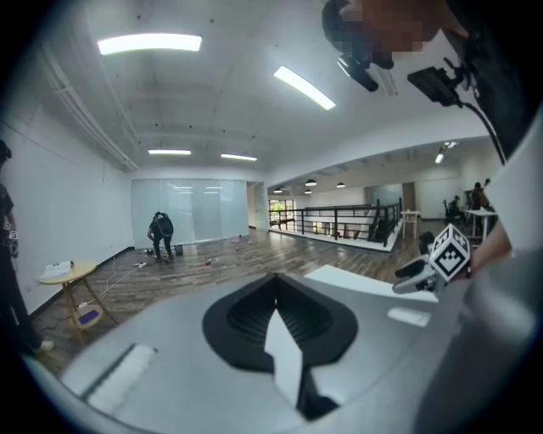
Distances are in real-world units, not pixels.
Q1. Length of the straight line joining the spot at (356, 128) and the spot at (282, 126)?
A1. 7 ft.

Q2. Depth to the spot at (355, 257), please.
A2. 7 ft.

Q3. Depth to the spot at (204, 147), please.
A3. 13 ft.

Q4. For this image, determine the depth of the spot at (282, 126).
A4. 11 ft.

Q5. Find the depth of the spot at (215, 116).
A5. 9 ft.

